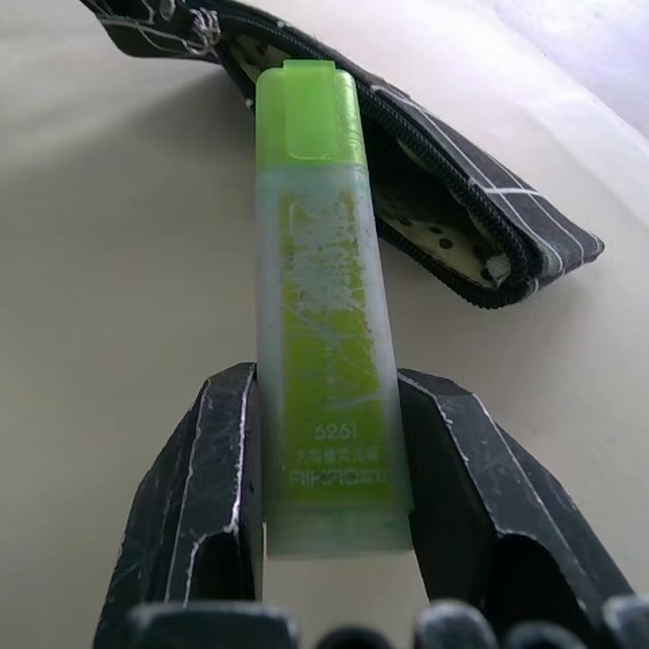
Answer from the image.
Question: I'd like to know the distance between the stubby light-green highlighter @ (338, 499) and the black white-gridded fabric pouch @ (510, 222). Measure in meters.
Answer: My estimate is 0.115 m.

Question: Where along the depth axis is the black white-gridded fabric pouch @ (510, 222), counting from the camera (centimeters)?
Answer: I'd say 15.8 cm.

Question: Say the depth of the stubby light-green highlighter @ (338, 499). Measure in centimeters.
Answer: Looks like 7.7 cm.

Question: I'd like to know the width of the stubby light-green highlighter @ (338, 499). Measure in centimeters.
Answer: The stubby light-green highlighter @ (338, 499): about 2.2 cm.

